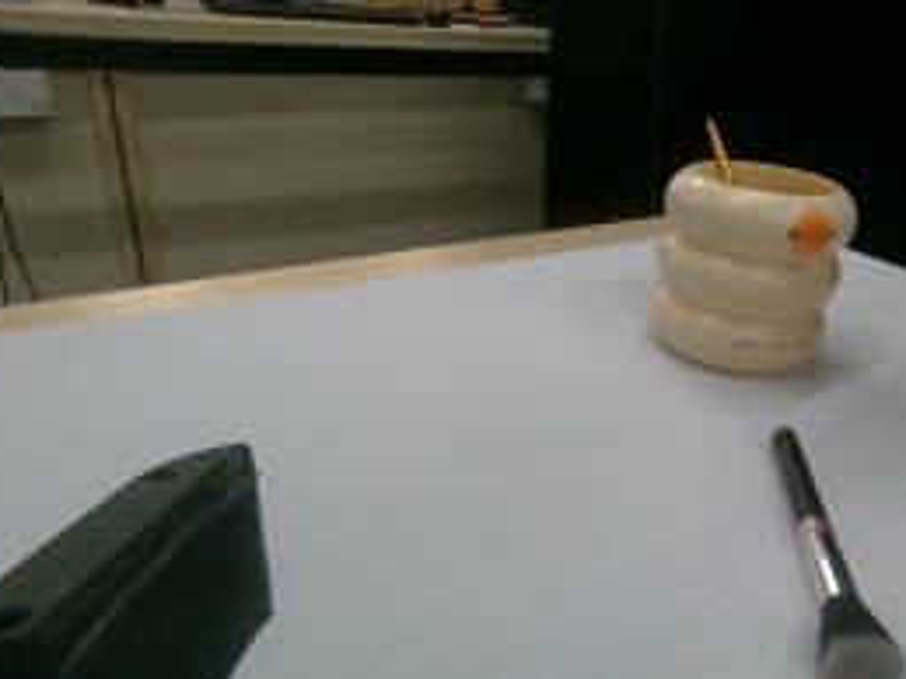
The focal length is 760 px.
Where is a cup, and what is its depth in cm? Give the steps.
Location: (757, 236)
Edge pixels: (659, 252), (839, 282)
Span in pixels = √((839 − 659)² + (282 − 252)²) = 182 px
Physical span ≈ 9.5 cm
Depth = focal length × physical span ÷ span in pixels = 760 × 9.5 ÷ 182 = 39.7 cm
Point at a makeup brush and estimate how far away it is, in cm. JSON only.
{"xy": [862, 656], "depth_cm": 22.0}
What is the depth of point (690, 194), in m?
0.387
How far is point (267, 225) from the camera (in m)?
1.548
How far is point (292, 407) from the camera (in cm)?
34.2
